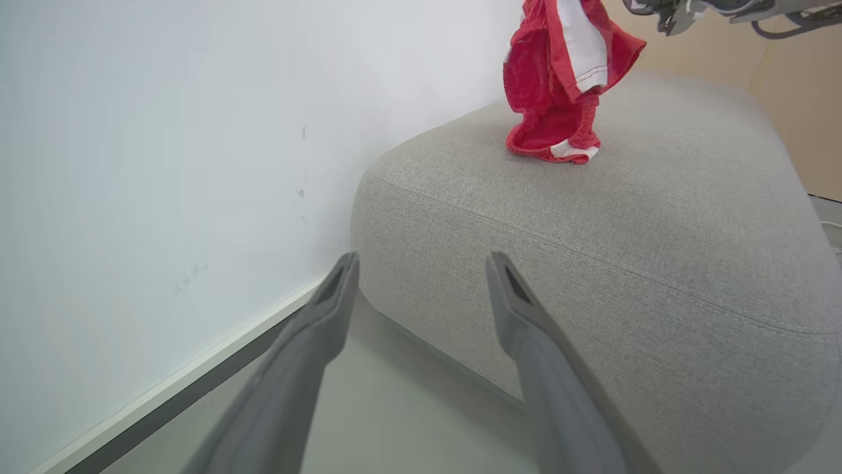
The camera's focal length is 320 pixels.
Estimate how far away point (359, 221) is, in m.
0.443
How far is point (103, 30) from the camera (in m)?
0.278
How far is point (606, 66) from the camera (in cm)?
29.7
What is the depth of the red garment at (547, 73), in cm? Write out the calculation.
Physical span ≈ 10.3 cm
Edge pixels: (505, 60), (604, 92)
Span in the image = √((604 − 505)² + (92 − 60)²) = 104 px
Depth = focal length × physical span / span in the image = 320 × 10.3 / 104 = 31.7 cm
